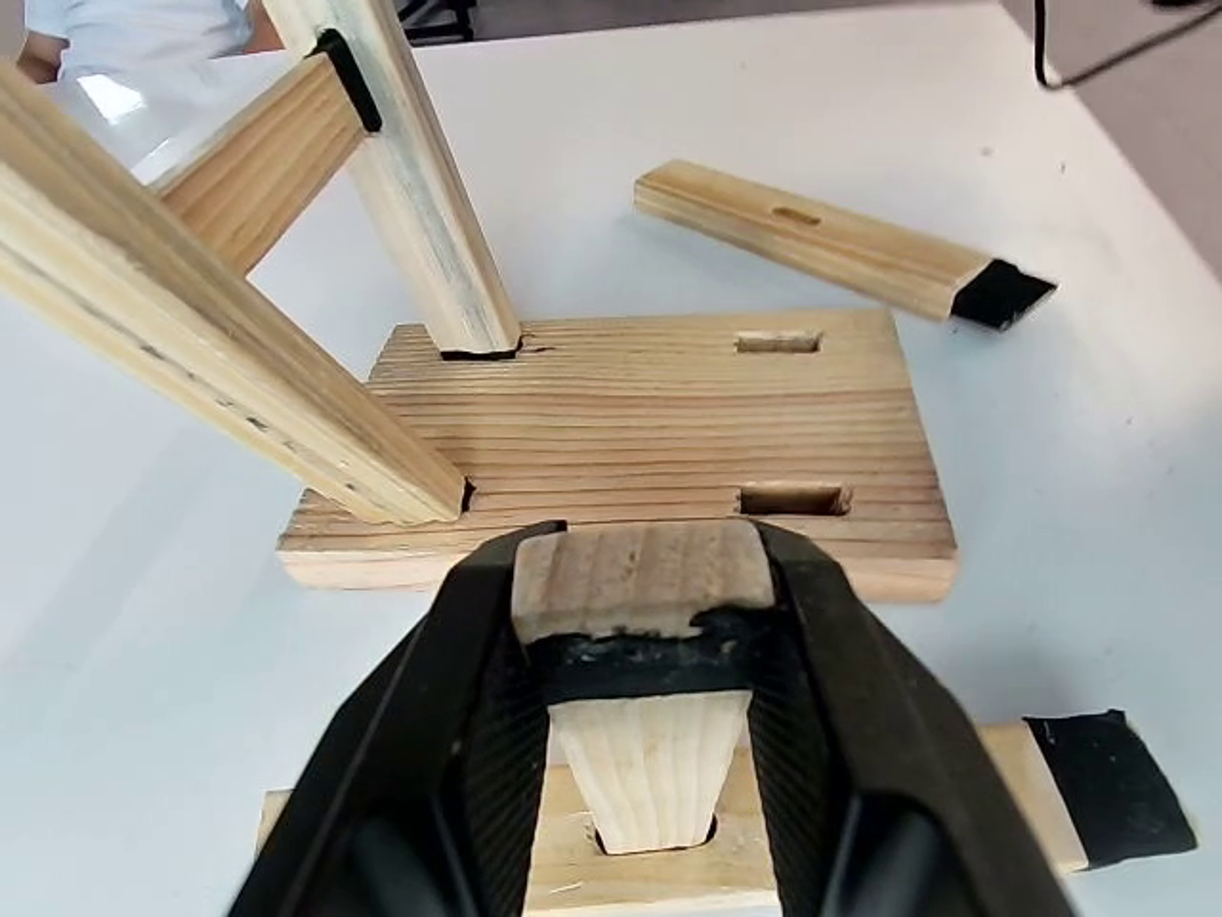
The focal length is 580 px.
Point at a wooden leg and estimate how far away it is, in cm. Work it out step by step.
Location: (405, 170)
Endpoints: (362, 189), (447, 147)
Apparent span = √((447 - 362)² + (189 - 147)²) = 95 px
True span ≈ 3.6 cm
Depth = focal length × true span / apparent span = 580 × 3.6 / 95 = 22.0 cm
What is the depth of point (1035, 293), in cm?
27.8
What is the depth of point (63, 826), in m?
0.182
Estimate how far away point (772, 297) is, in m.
0.313
